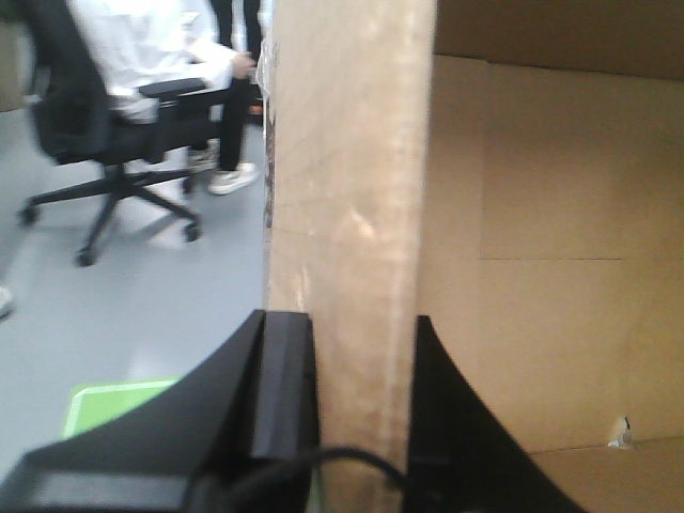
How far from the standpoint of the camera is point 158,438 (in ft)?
0.212

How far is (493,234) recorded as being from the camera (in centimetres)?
30.6

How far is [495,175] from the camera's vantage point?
1.020 ft

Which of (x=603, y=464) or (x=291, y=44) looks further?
(x=603, y=464)

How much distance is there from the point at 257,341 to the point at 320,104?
0.053 metres

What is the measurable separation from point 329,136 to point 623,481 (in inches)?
12.84

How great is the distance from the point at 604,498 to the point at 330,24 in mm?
334

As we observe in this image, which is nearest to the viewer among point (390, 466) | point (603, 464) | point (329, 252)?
point (390, 466)

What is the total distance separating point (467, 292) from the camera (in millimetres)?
321

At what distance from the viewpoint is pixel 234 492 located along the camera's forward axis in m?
0.065

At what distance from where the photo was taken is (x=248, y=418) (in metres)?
0.083

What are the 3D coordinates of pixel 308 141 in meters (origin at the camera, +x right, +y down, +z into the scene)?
(-0.005, -0.022, 0.130)

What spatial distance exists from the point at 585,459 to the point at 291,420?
0.288m

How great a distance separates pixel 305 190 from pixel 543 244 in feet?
0.740

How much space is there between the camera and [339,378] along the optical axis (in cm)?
8.4

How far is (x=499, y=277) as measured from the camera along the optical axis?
30.4cm

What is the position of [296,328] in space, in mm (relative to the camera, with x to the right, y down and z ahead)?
(-6, 19, 104)

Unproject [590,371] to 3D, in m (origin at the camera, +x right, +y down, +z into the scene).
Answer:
(0.164, 0.087, 0.333)

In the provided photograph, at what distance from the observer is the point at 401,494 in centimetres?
7.3

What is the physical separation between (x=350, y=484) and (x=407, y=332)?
0.024 meters

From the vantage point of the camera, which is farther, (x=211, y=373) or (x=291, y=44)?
(x=291, y=44)

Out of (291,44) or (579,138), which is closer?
(291,44)

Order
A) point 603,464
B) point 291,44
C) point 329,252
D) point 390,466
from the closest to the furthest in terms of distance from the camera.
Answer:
1. point 390,466
2. point 329,252
3. point 291,44
4. point 603,464
